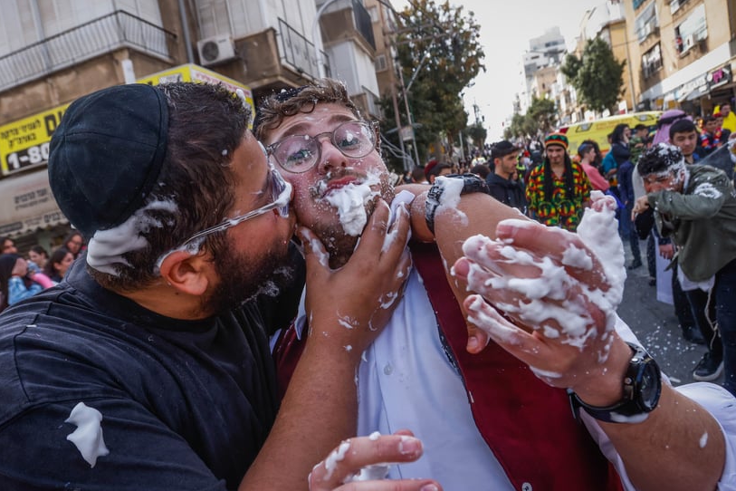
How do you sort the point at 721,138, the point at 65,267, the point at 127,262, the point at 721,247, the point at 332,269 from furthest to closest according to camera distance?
the point at 721,138, the point at 65,267, the point at 721,247, the point at 332,269, the point at 127,262

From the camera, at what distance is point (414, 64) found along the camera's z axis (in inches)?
1195

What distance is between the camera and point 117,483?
883 millimetres

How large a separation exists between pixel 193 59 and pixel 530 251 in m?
16.0

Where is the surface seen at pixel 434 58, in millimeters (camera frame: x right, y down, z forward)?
(3492, -9908, 29306)

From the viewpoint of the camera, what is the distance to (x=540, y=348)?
3.46 feet

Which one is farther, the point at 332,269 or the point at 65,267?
the point at 65,267

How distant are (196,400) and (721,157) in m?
6.46

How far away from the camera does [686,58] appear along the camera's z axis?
37662mm

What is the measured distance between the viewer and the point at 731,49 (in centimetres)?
3075

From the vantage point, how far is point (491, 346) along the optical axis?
1.38m

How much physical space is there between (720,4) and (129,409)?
38700mm

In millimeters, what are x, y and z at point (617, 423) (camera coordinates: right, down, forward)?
(547, 394, 1188)

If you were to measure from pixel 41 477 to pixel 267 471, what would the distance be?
40 cm

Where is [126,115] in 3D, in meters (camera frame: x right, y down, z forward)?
(-0.53, -0.28, 1.16)

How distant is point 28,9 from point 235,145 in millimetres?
15546

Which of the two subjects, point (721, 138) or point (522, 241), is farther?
point (721, 138)

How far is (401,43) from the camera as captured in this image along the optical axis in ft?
101

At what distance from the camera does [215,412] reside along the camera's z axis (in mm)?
1248

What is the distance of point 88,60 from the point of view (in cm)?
1269

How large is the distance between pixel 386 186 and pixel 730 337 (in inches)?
142

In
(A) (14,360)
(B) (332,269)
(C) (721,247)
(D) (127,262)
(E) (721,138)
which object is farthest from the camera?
(E) (721,138)
